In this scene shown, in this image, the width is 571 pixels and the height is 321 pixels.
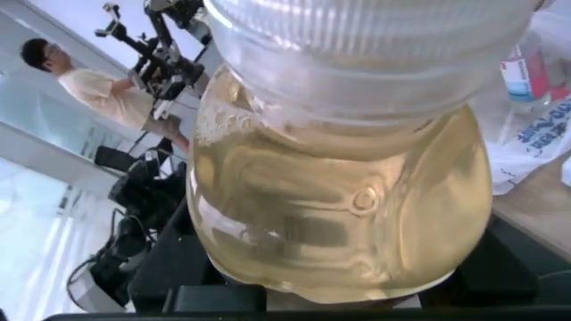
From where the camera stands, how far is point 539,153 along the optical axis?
42.1 centimetres

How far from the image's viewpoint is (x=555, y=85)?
17.93 inches

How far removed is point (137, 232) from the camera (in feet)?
1.977
